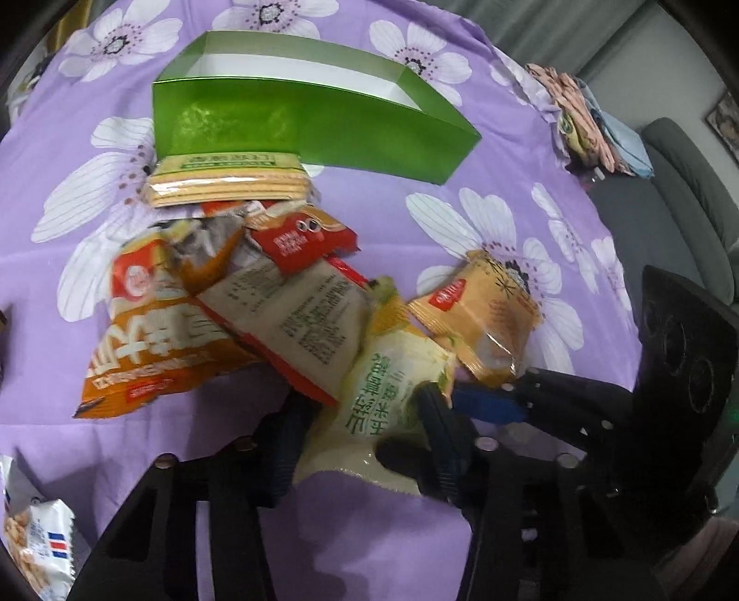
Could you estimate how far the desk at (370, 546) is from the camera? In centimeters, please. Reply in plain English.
In this image, the depth of the desk at (370, 546) is roughly 10.1 centimeters.
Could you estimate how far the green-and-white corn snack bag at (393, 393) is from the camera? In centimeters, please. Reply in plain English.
In this image, the depth of the green-and-white corn snack bag at (393, 393) is roughly 10.8 centimeters.
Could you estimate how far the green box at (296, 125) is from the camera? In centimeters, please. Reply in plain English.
In this image, the depth of the green box at (296, 125) is roughly 16.4 centimeters.
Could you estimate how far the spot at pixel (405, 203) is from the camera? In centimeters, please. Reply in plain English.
In this image, the depth of the spot at pixel (405, 203) is roughly 22.6 centimeters.
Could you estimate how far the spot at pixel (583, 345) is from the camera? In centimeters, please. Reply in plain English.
In this image, the depth of the spot at pixel (583, 345) is roughly 25.5 centimeters.
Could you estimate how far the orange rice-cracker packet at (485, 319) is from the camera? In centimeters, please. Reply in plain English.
In this image, the depth of the orange rice-cracker packet at (485, 319) is roughly 15.8 centimeters.
